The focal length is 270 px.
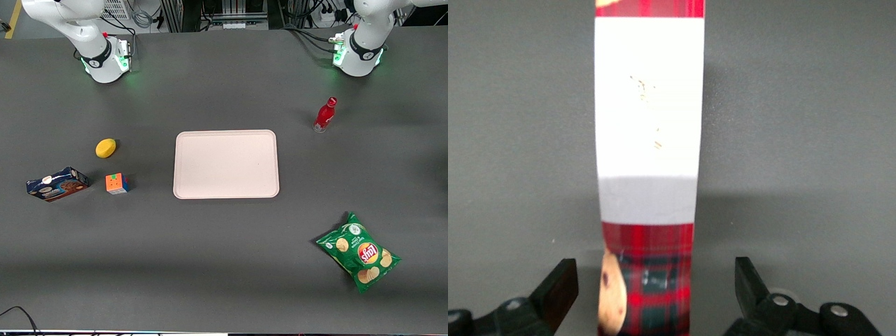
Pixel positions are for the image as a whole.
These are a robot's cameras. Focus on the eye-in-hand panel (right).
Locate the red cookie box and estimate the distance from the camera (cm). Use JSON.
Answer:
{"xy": [648, 140], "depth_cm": 9.9}

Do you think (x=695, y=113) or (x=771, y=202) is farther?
(x=771, y=202)

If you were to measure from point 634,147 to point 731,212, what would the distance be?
106 millimetres

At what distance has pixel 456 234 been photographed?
0.189m

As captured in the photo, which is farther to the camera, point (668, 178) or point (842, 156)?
point (842, 156)

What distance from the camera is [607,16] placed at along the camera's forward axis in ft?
0.319

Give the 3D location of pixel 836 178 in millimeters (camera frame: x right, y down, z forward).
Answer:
(108, 5, 181)

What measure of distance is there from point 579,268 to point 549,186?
0.061m

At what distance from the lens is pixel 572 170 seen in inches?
7.30

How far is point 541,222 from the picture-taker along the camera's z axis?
187 millimetres

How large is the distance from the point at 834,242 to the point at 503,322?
18.9cm

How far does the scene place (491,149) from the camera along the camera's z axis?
0.187 meters

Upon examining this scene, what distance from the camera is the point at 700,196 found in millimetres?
184

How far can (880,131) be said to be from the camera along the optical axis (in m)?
0.179

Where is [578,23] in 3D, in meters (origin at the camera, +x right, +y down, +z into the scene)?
(-0.065, -0.100, 0.182)

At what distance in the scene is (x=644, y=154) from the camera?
0.100 metres

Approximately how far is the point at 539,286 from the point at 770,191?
14.4 centimetres
